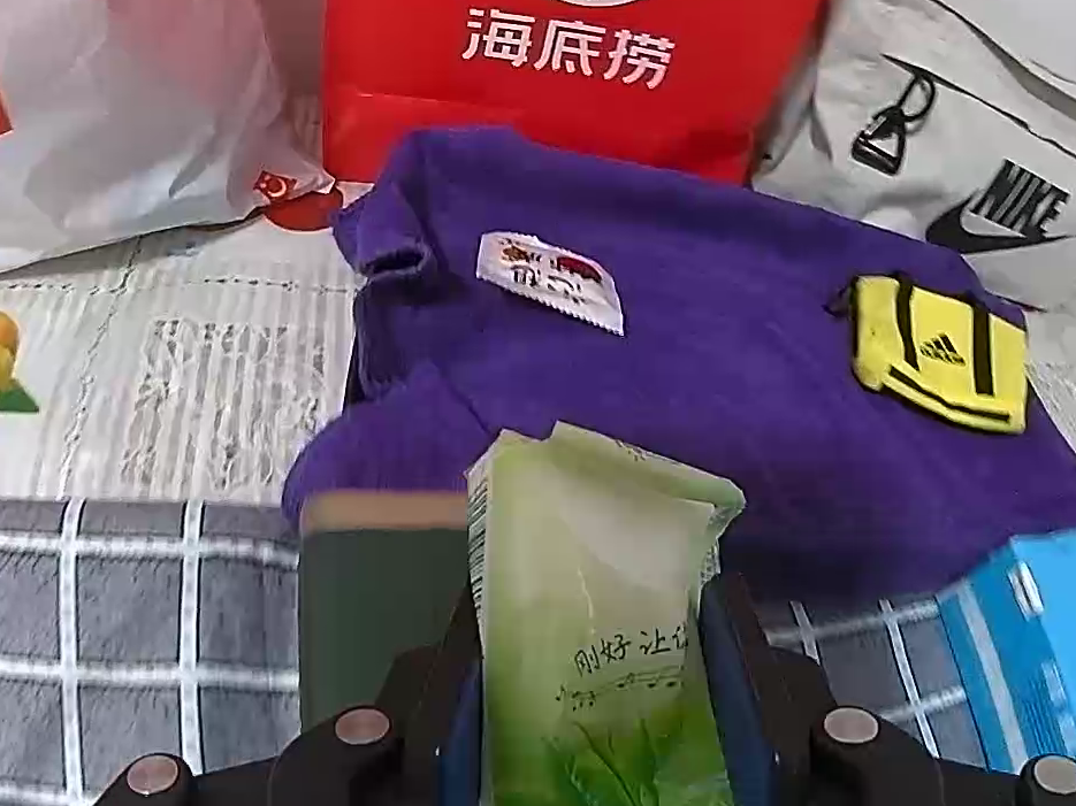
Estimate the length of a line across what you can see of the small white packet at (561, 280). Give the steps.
Actual size ≈ 6.7 cm
Edges: (479, 246), (620, 304)
Apparent size = √((620 − 479)² + (304 − 246)²) = 152 px
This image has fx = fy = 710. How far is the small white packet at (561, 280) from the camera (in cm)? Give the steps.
Depth = focal length × actual size / apparent size = 710 × 6.7 / 152 = 31.3 cm
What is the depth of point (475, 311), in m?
0.290
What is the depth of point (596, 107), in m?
0.322
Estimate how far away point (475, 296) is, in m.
0.296
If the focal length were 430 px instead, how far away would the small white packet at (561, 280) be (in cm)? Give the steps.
Depth = focal length × actual size / apparent size = 430 × 6.7 / 152 = 19.0 cm
